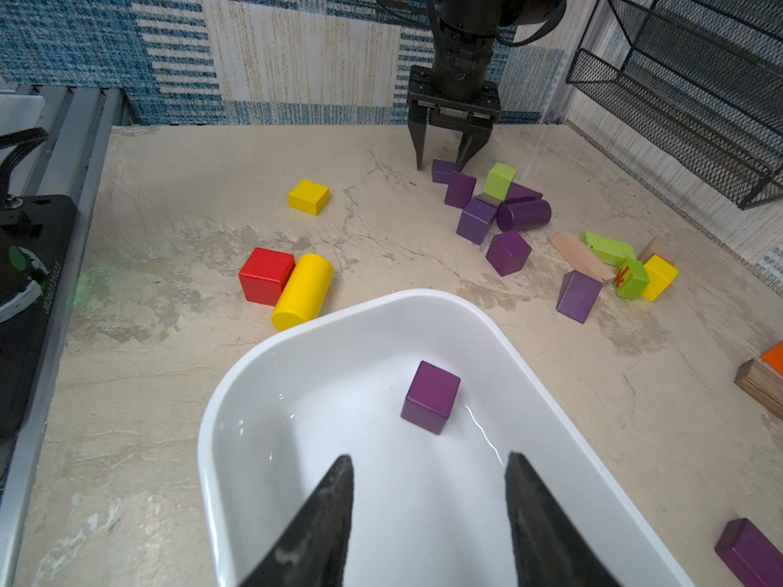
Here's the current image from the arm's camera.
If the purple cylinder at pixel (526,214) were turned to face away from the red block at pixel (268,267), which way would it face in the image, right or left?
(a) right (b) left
(a) right
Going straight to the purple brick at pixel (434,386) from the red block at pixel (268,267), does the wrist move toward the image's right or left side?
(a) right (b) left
(a) right
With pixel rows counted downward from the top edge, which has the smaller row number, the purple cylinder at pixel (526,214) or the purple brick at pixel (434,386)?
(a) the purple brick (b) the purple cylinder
(b) the purple cylinder
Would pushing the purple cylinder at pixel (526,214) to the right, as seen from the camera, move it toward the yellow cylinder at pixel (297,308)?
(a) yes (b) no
(b) no
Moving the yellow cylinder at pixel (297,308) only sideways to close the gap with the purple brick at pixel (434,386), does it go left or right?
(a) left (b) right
(b) right
